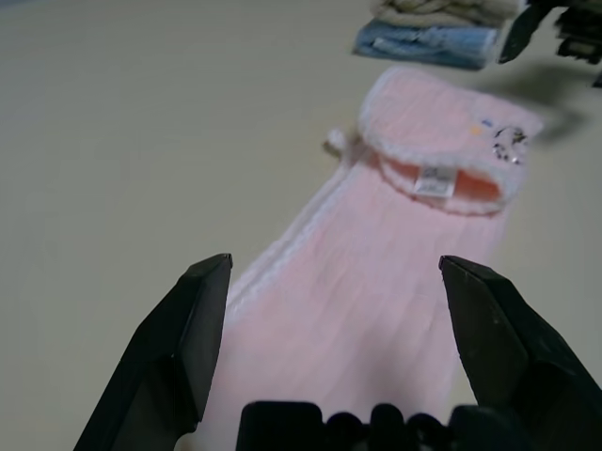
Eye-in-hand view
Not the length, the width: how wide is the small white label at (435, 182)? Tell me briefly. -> Roughly 0.026 m.
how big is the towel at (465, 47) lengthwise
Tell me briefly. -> It measures roughly 0.169 m.
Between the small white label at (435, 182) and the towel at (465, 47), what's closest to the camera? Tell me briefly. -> Pretty sure it's the small white label.
